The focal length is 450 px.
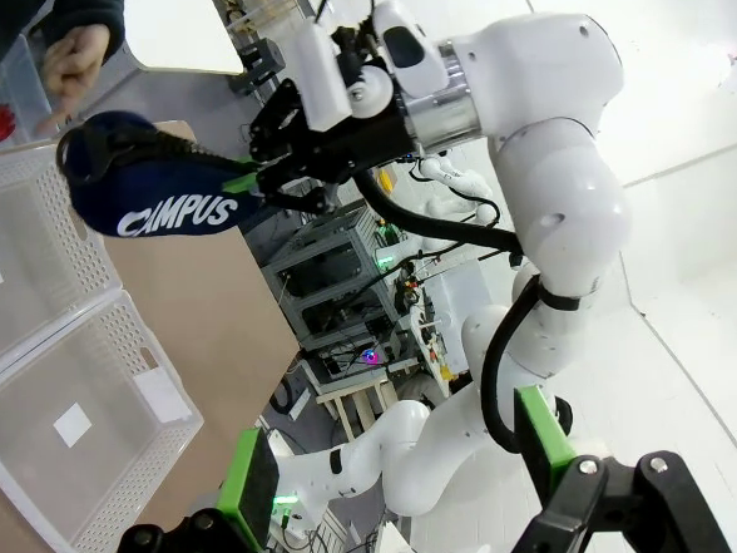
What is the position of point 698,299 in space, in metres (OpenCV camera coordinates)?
(3.258, 0.205, 3.663)

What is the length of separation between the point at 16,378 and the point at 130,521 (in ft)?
0.674

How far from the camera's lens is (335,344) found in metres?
2.763

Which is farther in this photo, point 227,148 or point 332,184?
point 227,148

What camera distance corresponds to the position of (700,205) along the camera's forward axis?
3726 mm

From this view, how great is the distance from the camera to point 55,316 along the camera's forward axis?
0.480 metres

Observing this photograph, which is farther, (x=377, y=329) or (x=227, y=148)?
(x=227, y=148)

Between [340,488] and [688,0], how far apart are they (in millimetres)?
4903

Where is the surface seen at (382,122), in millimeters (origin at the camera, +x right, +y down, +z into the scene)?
(10, -113, 320)

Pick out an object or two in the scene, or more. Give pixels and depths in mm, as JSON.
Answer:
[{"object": "pouch", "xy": [152, 194], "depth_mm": 316}]

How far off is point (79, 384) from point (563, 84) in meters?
0.608

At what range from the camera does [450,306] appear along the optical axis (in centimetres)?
245.5

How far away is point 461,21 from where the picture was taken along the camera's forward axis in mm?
3558

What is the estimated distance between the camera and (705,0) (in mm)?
2936

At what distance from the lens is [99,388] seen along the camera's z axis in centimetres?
51.0

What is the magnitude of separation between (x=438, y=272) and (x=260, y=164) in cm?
241.1

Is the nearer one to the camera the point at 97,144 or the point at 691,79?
the point at 97,144

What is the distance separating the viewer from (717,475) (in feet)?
6.419
